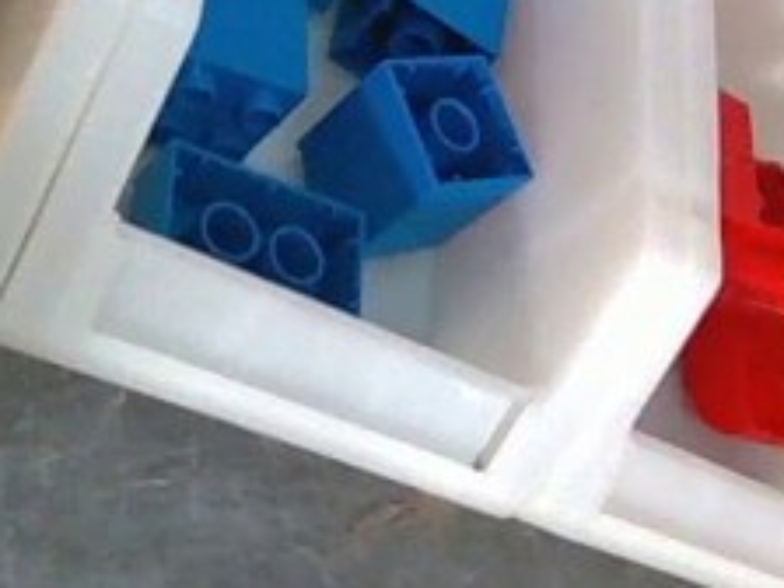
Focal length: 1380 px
A grasp on the blue lego at 421,152 requires a jaw opening of about 1.7 inches.
